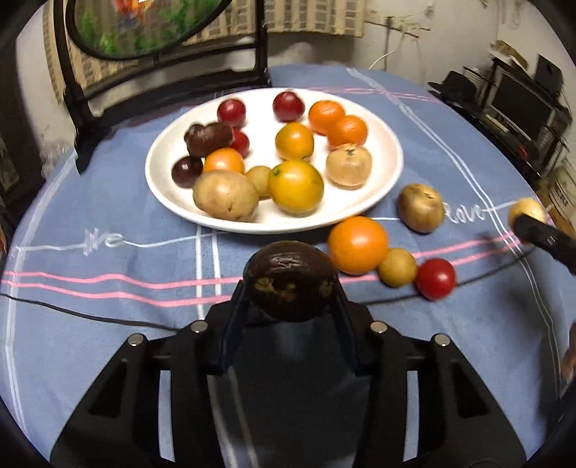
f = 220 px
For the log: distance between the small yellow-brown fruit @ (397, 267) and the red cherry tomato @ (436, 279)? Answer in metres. 0.030 metres
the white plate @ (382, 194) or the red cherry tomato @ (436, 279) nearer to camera the red cherry tomato
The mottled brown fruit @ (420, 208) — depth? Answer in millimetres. 153 millimetres
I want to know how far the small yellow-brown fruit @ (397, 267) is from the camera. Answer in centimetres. 13.0 centimetres
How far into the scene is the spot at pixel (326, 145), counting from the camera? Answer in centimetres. 22.8 centimetres
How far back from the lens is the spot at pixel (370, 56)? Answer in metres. 0.778 metres
